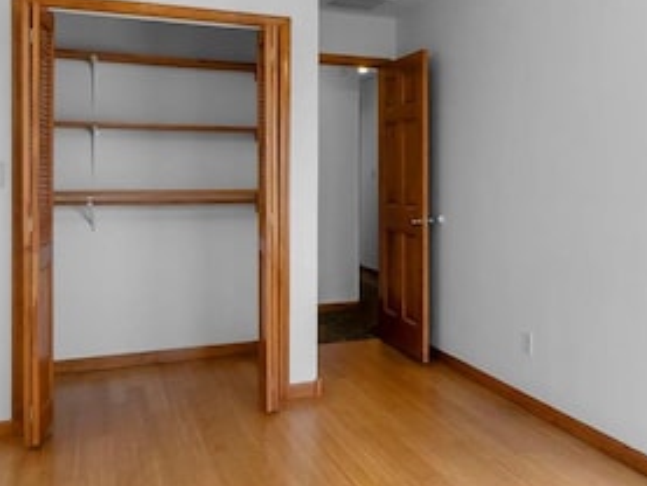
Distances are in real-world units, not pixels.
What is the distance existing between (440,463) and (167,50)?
3346mm

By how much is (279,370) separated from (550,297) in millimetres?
1570

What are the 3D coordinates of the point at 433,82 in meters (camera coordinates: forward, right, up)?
(4.99, 0.83, 1.19)

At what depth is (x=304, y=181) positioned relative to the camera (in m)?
4.21

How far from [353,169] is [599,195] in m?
4.00

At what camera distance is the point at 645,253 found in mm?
3006

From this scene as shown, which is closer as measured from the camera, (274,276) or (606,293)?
(606,293)

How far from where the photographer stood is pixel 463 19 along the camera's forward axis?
4500 millimetres

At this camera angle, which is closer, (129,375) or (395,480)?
(395,480)

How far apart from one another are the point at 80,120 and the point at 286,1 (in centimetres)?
163

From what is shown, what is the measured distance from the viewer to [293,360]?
14.1ft

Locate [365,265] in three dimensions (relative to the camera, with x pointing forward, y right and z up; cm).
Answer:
(772, 50, -22)

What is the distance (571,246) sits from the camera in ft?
11.6

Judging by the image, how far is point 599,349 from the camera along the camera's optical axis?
3.36 meters

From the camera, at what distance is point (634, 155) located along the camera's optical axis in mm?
3034

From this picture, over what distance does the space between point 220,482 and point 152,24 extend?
315 cm

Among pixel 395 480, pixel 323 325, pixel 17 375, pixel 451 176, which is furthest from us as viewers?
pixel 323 325

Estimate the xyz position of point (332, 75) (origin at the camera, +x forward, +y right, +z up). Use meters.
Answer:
(6.90, 0.12, 1.70)

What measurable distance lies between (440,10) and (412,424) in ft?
9.37

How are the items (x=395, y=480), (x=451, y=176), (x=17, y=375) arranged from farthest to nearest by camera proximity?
(x=451, y=176) > (x=17, y=375) > (x=395, y=480)

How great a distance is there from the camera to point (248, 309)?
5244 millimetres

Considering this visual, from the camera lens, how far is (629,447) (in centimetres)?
317

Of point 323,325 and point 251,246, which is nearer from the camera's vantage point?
point 251,246
